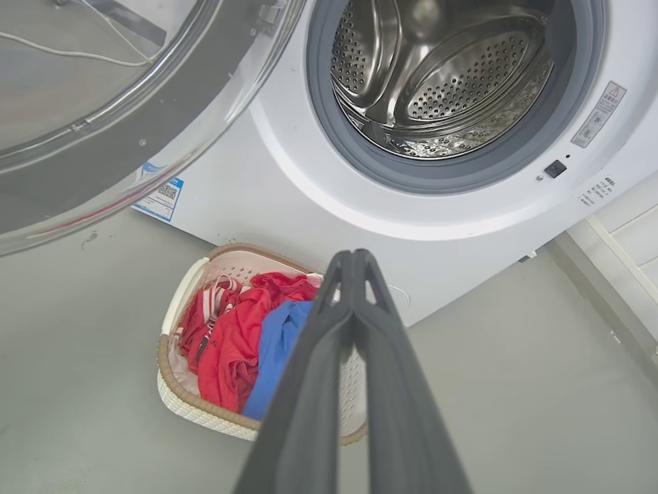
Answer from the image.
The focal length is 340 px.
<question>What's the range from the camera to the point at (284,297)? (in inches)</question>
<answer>21.7 inches.</answer>
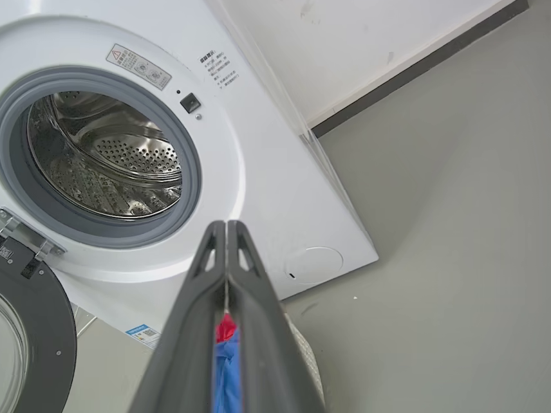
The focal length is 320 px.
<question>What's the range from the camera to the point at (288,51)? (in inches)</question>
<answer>37.7 inches.</answer>
